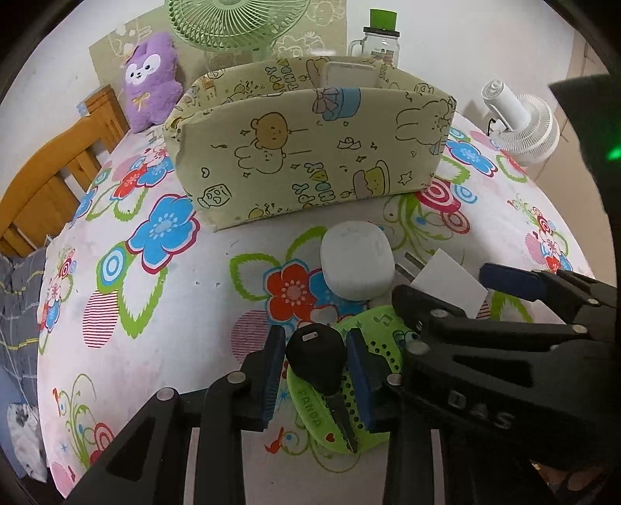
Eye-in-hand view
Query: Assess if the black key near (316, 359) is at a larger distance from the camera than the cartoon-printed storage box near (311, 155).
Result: No.
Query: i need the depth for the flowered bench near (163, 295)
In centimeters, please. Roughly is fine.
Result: 15
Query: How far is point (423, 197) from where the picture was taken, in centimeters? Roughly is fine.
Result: 20
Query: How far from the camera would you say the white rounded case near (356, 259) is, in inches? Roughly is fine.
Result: 6
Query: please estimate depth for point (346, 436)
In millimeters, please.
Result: 101
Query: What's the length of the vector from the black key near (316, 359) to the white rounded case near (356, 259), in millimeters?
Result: 65
